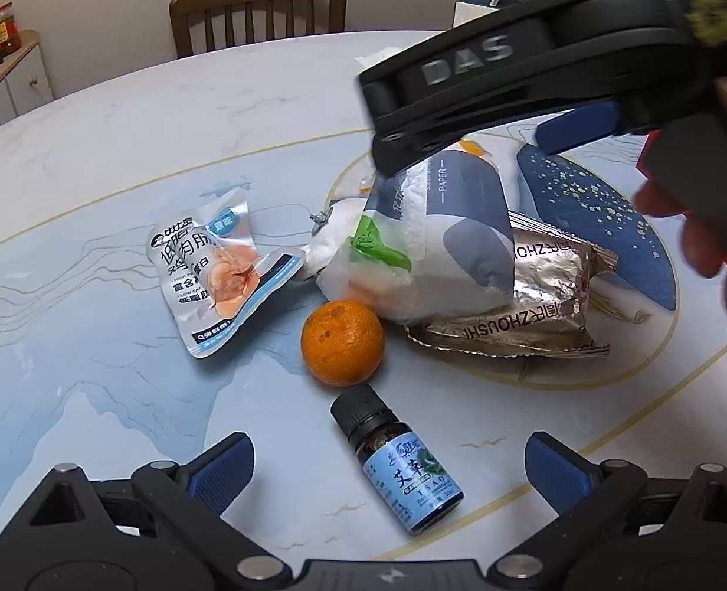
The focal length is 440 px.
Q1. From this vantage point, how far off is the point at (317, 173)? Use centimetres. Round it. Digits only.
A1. 30

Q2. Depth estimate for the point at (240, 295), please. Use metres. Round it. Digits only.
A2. 0.21

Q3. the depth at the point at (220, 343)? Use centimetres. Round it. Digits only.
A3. 19

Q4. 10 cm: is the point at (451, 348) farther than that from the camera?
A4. Yep

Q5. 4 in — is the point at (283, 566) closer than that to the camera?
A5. Yep

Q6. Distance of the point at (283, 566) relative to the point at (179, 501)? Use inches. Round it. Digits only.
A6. 1

